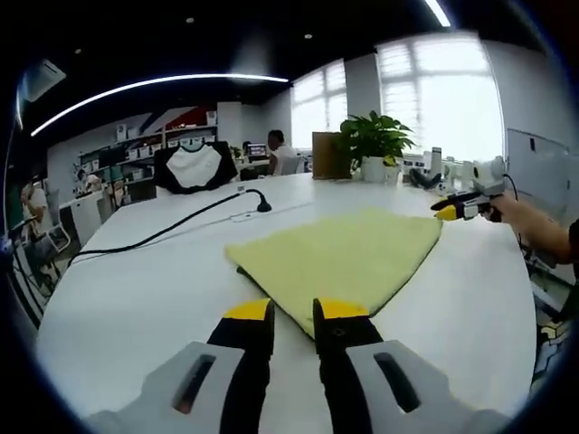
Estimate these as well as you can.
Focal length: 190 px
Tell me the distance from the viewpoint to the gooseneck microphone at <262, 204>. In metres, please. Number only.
0.470

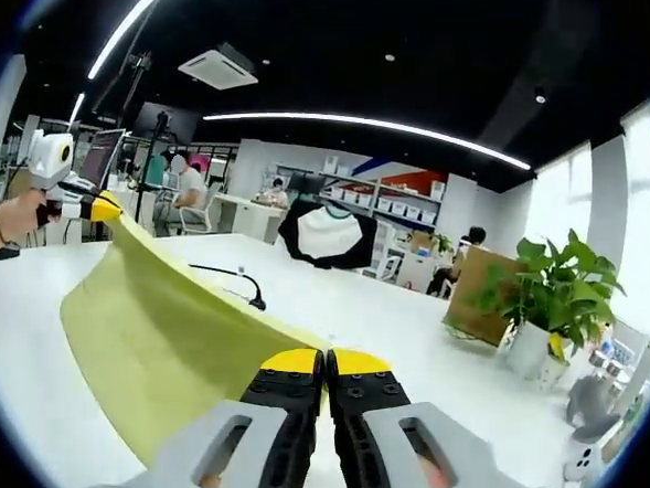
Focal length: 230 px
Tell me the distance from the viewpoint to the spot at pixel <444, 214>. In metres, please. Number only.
4.390

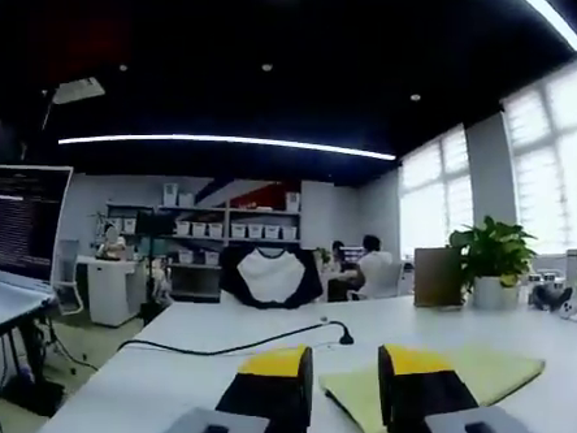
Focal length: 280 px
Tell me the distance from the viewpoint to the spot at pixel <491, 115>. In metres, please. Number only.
2.321

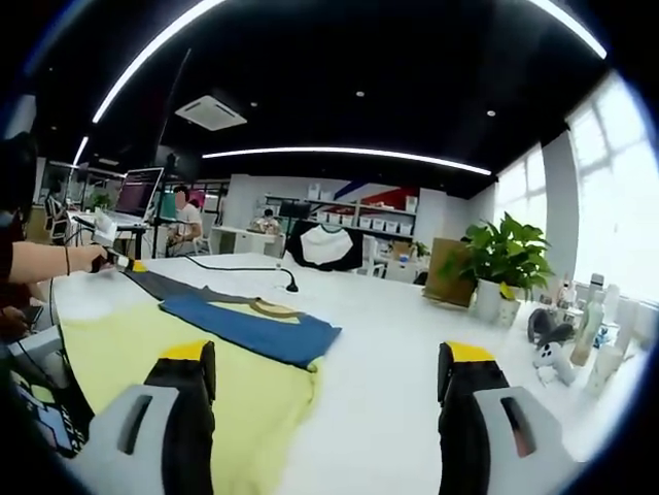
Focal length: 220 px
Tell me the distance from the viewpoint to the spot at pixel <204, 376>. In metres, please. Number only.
0.070

